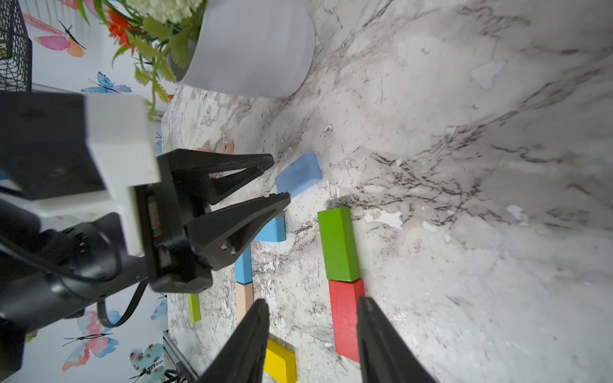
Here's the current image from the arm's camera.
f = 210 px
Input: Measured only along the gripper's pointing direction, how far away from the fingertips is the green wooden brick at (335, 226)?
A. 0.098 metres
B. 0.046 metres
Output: A. 0.098 metres
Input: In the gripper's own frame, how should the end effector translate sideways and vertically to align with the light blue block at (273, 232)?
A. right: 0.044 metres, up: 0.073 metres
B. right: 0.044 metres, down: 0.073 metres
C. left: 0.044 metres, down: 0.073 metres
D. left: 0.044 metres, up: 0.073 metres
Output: C. left: 0.044 metres, down: 0.073 metres
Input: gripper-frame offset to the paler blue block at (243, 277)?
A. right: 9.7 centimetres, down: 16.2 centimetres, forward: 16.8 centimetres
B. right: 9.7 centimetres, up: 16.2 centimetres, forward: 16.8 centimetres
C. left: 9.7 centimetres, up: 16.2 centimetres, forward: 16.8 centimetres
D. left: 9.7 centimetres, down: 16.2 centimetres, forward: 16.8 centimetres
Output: D. left: 9.7 centimetres, down: 16.2 centimetres, forward: 16.8 centimetres
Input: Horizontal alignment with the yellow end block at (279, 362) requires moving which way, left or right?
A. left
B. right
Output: A. left
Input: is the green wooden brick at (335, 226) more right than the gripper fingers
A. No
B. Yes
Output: B. Yes
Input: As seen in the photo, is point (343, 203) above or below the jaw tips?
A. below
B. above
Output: B. above
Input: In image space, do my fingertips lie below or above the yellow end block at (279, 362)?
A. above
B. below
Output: A. above
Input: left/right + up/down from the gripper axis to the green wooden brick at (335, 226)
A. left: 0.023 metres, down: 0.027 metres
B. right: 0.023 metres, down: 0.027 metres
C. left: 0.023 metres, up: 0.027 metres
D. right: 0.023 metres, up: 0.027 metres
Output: B. right: 0.023 metres, down: 0.027 metres
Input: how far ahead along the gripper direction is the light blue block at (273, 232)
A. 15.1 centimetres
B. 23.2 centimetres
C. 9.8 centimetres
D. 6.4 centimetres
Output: A. 15.1 centimetres
